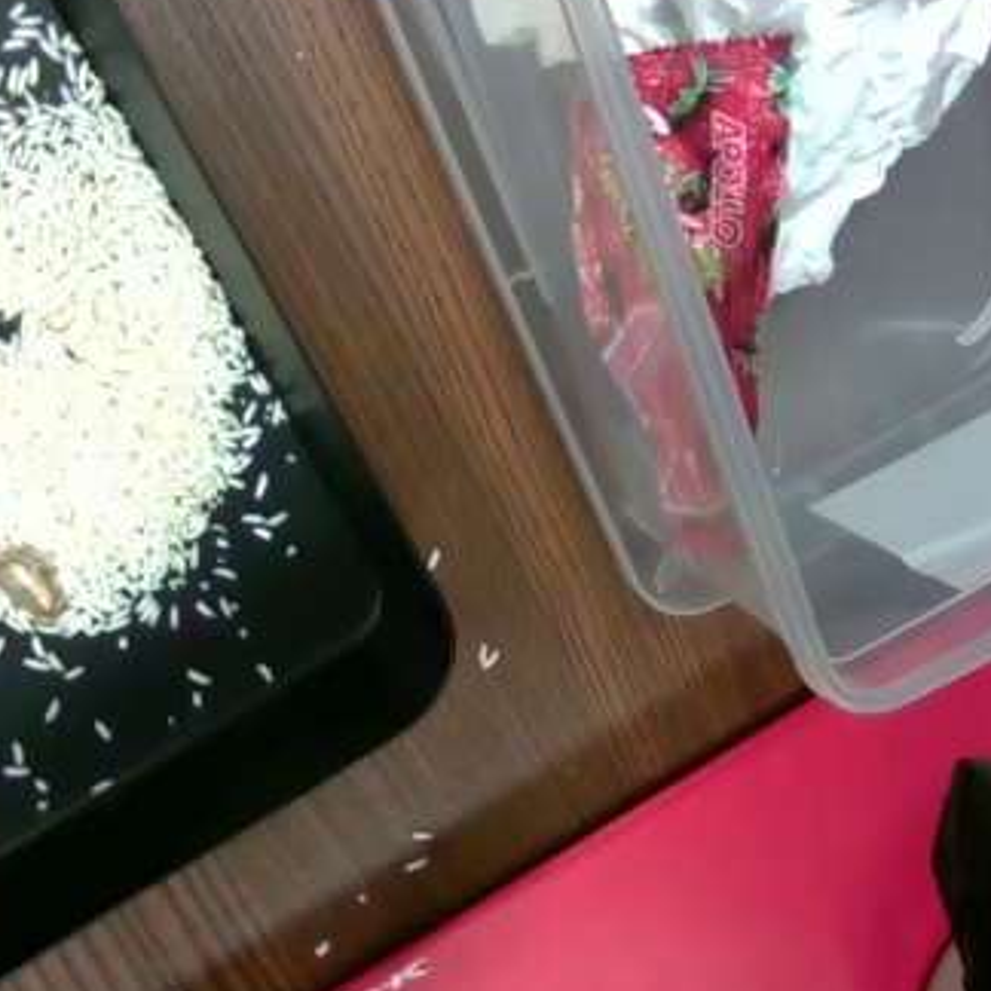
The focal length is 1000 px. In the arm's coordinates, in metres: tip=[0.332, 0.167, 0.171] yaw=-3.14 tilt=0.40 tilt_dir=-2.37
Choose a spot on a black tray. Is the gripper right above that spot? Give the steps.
Black tray: pixel (344, 622)
Going straight down, the gripper lands at: (267, 467)
Offset right in the picture ≈ 0.021 m
Offset up in the picture ≈ -0.046 m
Picture right, in the arm's axes = (cos(yaw), sin(yaw)) = (cos(-3.14), sin(-3.14)) = (-1.000, -0.002)
Picture up, in the arm's axes = (-sin(yaw), cos(yaw)) = (0.002, -1.000)
Move = offset right × picture right + offset up × picture up = 0.021 × (-1.000, -0.002) + (-0.046) × (0.002, -1.000) = (-0.021, 0.046) m
New position = tip + move = (0.332, 0.167) + (-0.021, 0.046) = (0.311, 0.213) m
Distance to move = √((-0.021)² + 0.046²) = 0.051 m
Lined up (within 0.02 m)? 0.051 ≥ 0.02, so no
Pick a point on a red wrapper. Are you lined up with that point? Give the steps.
Red wrapper: pixel (711, 84)
Going straight down, the gripper lands at: (267, 467)
Offset right in the picture ≈ 0.111 m
Offset up in the picture ≈ 0.100 m
Picture right, in the arm's axes = (cos(yaw), sin(yaw)) = (cos(-3.14), sin(-3.14)) = (-1.000, -0.002)
Picture up, in the arm's axes = (-sin(yaw), cos(yaw)) = (0.002, -1.000)
Move = offset right × picture right + offset up × picture up = 0.111 × (-1.000, -0.002) + 0.100 × (0.002, -1.000) = (-0.111, -0.100) m
New position = tip + move = (0.332, 0.167) + (-0.111, -0.100) = (0.221, 0.067) m
Distance to move = √((-0.111)² + (-0.100)²) = 0.149 m
Lined up (within 0.02 m)? 0.149 ≥ 0.02, so no
